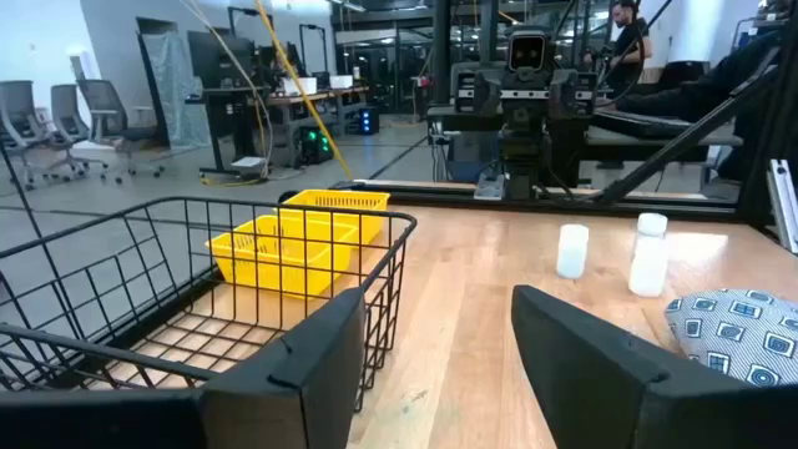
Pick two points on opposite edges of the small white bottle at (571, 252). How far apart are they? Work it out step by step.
Actual size ≈ 6.8 cm
Opposite edges: (569, 278), (575, 225)
Apparent size = √((575 - 569)² + (278 - 225)²) = 53 px
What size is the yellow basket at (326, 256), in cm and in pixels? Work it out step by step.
Actual size ≈ 17.4 cm
Opposite edges: (205, 245), (348, 262)
Apparent size = √((348 - 205)² + (262 - 245)²) = 144 px
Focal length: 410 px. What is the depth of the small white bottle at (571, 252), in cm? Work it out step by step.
Depth = focal length · actual size / apparent size = 410 · 6.8 / 53 = 52.6 cm
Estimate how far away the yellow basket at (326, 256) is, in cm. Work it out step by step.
Depth = focal length · actual size / apparent size = 410 · 17.4 / 144 = 49.5 cm
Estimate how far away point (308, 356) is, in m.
0.067
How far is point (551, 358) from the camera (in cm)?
8.4
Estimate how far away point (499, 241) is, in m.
0.624
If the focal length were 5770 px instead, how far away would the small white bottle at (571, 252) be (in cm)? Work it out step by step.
Depth = focal length · actual size / apparent size = 5770 · 6.8 / 53 = 740.3 cm
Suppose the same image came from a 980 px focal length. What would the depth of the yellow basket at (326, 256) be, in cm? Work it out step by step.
Depth = focal length · actual size / apparent size = 980 · 17.4 / 144 = 118.4 cm
